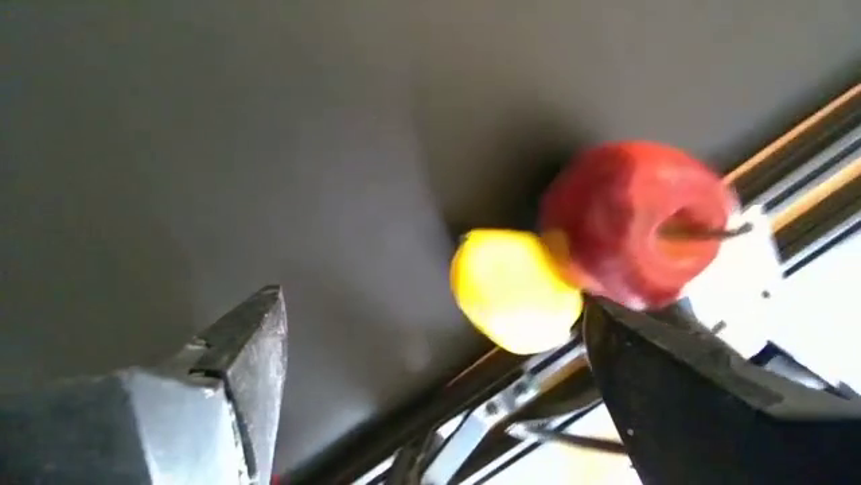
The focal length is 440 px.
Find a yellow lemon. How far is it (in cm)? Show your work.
Pixel: (521, 305)
Edges: (470, 234), (555, 346)
Size in pixels = sqrt((555 - 470)^2 + (346 - 234)^2) = 141 px
Physical size: about 6.6 cm
Distance = focal length * physical size / size in pixels = 440 * 6.6 / 141 = 20.6 cm
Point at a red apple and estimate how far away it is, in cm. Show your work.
Pixel: (638, 194)
Edges: (550, 186), (716, 254)
Size in pixels = sqrt((716 - 550)^2 + (254 - 186)^2) = 179 px
Physical size: about 7.3 cm
Distance = focal length * physical size / size in pixels = 440 * 7.3 / 179 = 17.9 cm
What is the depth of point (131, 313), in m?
0.217
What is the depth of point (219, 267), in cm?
21.5
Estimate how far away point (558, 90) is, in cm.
20.9
